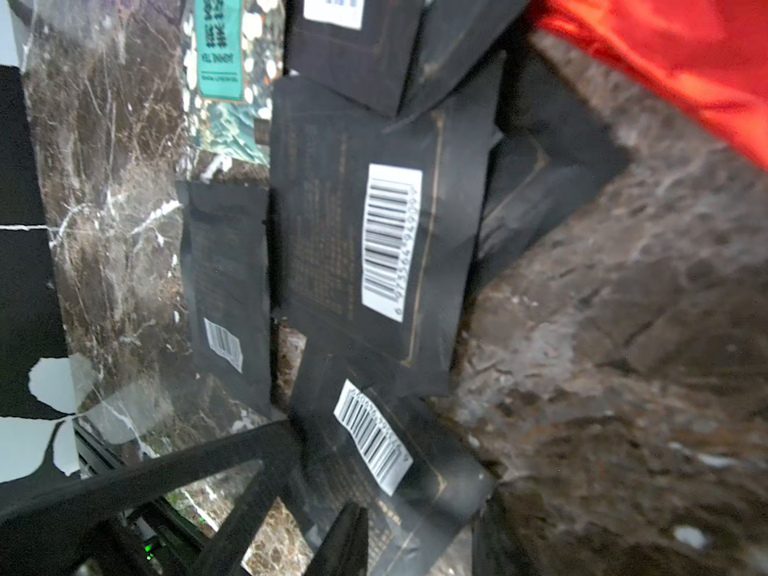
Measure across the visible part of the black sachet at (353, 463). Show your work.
Real size ≈ 7.7 cm
Endpoints: (292, 397), (439, 556)
Apparent size = √((439 − 292)² + (556 − 397)²) = 217 px
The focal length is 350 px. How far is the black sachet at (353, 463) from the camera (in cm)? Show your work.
Depth = focal length × real size ÷ apparent size = 350 × 7.7 ÷ 217 = 12.4 cm
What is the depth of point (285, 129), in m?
0.12
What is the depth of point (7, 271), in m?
0.37
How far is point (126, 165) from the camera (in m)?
0.22
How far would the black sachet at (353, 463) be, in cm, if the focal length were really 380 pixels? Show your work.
Depth = focal length × real size ÷ apparent size = 380 × 7.7 ÷ 217 = 13.5 cm
